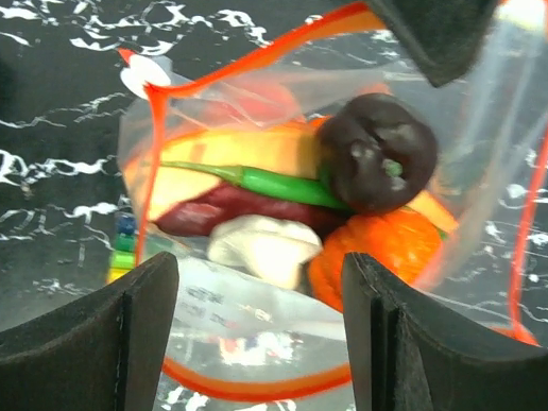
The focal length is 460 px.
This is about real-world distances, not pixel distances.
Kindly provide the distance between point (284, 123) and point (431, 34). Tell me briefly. Straight line: 4.7 in.
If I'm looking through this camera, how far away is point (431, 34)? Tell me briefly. Point (431, 34) sits about 5.1 in away.
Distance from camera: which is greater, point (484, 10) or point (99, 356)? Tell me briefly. Point (484, 10) is the more distant one.
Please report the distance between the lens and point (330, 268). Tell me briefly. Estimated at 9.7 in.
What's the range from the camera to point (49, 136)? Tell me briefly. 13.7 in from the camera.
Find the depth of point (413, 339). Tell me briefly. Depth: 3.0 in.
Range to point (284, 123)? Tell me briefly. It's about 9.5 in away.
